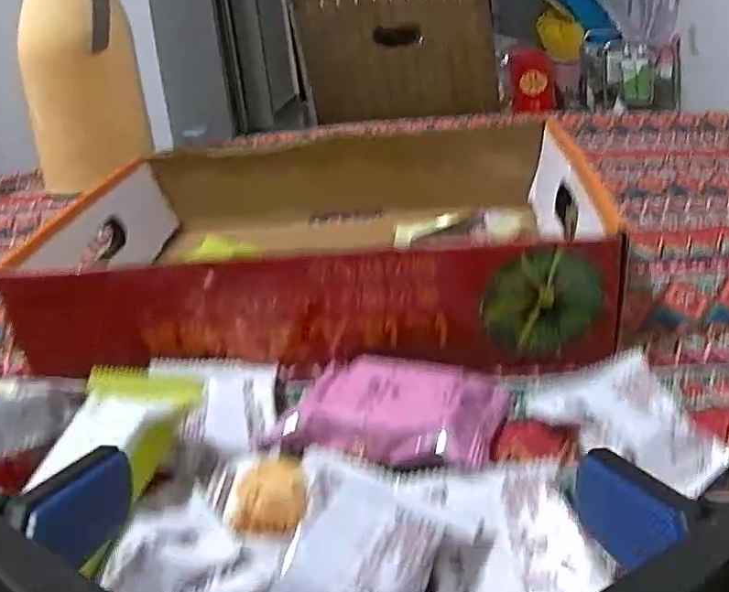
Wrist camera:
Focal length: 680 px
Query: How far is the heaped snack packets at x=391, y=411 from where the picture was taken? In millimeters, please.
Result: 273 millimeters
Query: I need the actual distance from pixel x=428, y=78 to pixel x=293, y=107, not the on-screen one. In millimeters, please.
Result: 3652 millimeters
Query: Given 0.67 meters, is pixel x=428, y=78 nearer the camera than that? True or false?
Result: False
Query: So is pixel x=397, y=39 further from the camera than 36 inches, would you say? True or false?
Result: True
